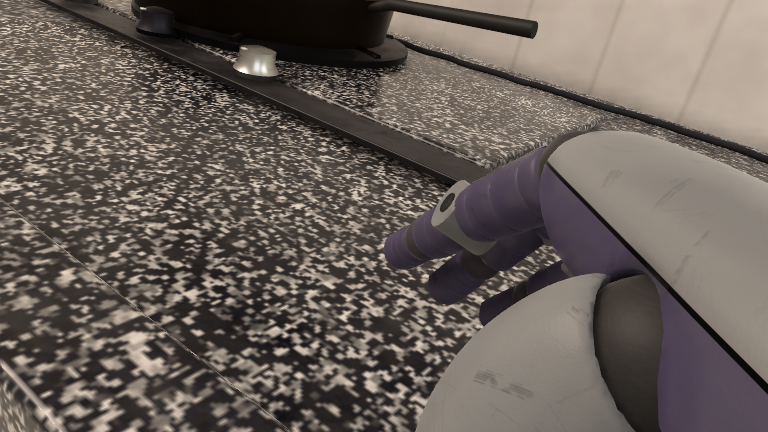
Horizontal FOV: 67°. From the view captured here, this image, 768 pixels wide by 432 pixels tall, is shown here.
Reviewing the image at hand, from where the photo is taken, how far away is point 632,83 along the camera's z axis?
3.728 feet

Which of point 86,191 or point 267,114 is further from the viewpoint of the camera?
point 267,114

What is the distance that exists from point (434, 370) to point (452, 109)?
0.501 meters

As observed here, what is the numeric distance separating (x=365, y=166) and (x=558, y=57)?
2.619ft

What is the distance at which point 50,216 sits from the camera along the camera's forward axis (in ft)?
1.226

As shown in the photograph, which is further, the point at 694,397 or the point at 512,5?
the point at 512,5

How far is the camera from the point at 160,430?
232 mm

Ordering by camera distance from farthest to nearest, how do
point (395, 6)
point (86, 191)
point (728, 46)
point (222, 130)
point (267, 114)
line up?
1. point (728, 46)
2. point (395, 6)
3. point (267, 114)
4. point (222, 130)
5. point (86, 191)

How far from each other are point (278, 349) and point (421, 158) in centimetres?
31.3

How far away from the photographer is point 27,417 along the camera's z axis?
0.234 metres

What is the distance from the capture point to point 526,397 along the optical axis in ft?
0.261

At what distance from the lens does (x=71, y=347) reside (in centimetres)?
26.3

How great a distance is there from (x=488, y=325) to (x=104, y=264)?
0.306 m

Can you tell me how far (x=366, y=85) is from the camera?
0.781 m

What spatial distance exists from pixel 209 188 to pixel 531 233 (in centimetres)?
32.1

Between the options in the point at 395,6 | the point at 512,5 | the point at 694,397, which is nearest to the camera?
the point at 694,397

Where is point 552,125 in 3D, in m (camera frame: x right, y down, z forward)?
(0.229, -0.123, 0.790)

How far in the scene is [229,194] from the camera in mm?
452

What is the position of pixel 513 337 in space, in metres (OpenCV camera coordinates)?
(0.019, 0.018, 0.084)

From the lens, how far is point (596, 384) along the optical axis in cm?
7.5

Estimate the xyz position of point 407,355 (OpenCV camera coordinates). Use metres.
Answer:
(0.013, 0.077, 0.321)

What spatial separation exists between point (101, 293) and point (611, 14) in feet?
3.618

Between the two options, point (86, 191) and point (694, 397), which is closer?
point (694, 397)
